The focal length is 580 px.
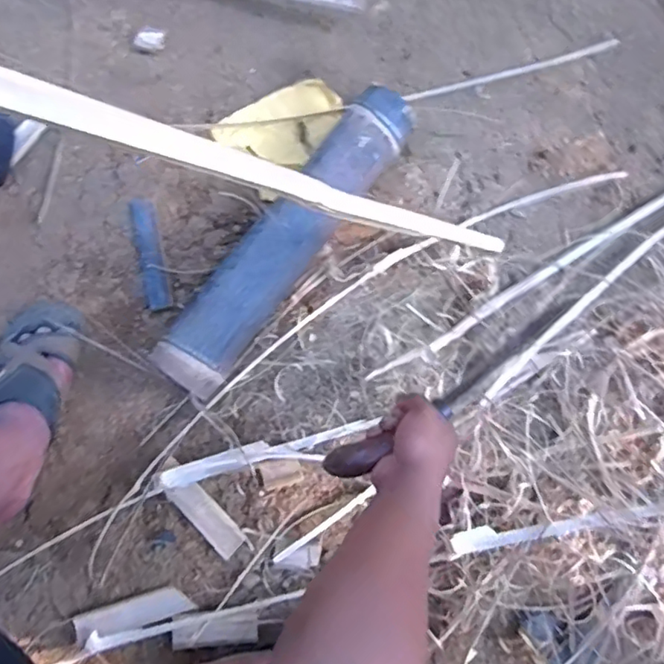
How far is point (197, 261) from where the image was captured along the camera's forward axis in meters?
0.81

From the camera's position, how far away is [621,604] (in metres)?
0.70

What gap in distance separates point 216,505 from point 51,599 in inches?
8.95

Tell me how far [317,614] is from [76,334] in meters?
0.53

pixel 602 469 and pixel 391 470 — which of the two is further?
pixel 602 469

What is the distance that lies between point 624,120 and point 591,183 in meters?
0.14

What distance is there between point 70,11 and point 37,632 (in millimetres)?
900

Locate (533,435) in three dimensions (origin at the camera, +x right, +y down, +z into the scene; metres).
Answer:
(0.259, 0.133, 0.755)

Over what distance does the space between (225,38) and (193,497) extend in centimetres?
68.9

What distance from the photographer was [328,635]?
0.40 meters

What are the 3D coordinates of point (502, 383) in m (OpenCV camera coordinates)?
(0.220, 0.066, 0.754)

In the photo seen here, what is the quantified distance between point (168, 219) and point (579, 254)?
1.909 ft

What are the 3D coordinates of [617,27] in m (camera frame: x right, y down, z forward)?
(0.447, -0.478, 0.905)

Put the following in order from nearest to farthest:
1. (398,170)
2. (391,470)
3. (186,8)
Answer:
(391,470) → (398,170) → (186,8)

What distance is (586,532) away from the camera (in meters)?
0.70

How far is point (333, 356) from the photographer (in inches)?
30.68

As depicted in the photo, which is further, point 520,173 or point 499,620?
point 520,173

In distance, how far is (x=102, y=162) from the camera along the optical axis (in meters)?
0.85

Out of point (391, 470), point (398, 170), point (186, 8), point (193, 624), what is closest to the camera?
point (391, 470)

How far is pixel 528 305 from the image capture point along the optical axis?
788mm

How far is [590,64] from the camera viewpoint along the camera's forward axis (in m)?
0.89

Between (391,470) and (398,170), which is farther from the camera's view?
(398,170)

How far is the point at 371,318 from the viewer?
2.585 ft
